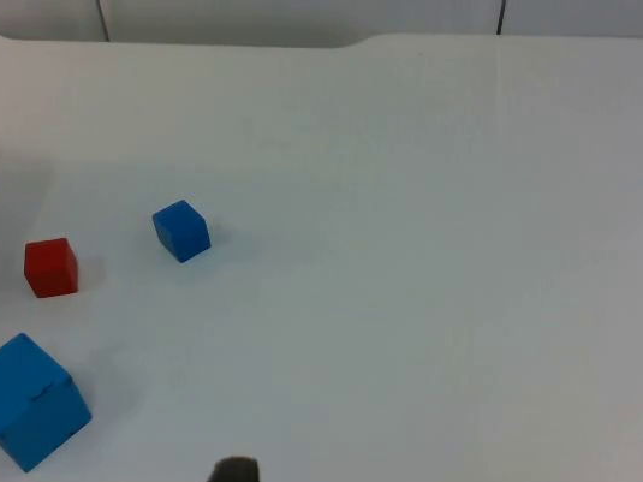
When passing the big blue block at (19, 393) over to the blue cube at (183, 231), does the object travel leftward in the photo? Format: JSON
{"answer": "no"}
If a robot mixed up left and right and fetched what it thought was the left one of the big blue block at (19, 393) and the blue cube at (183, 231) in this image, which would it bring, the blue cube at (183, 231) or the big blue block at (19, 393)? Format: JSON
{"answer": "the blue cube"}
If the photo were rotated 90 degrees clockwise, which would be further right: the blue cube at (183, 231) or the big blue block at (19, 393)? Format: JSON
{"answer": "the blue cube"}
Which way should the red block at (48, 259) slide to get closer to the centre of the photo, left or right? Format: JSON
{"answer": "right"}
